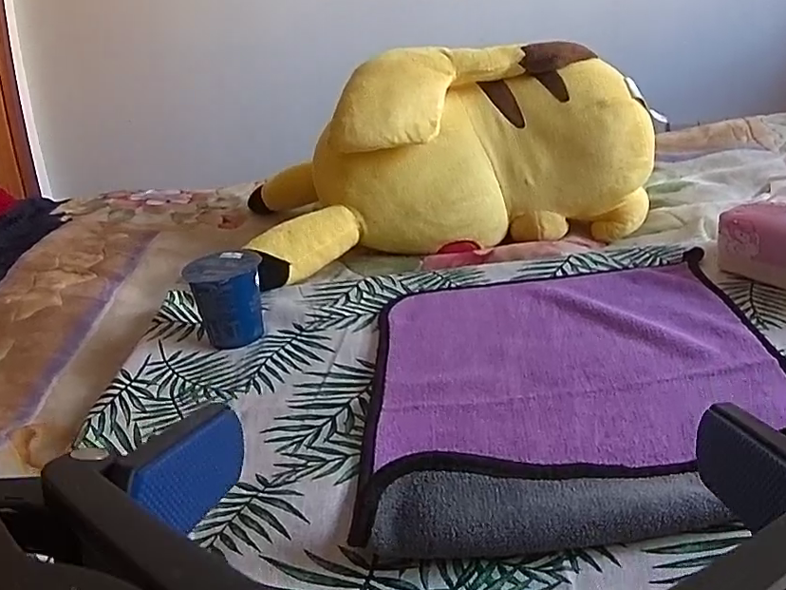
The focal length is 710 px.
Prompt: Measure the blue cup for me, longest side. Answer in cm. Answer in a sentence.
Response: End to end, the blue cup spans about 8.0 centimetres.

Prompt: How far away does the plush sit from the point where this was shot in cm? Answer in a sentence.
Response: Looking through the camera, the plush is about 73.4 centimetres away.

Prompt: Tell me the distance between the blue cup located at 222,279 and the plush located at 439,147. Answer in cm. Answer in a sentence.
Response: The real-world distance between the blue cup located at 222,279 and the plush located at 439,147 is approximately 28.6 centimetres.

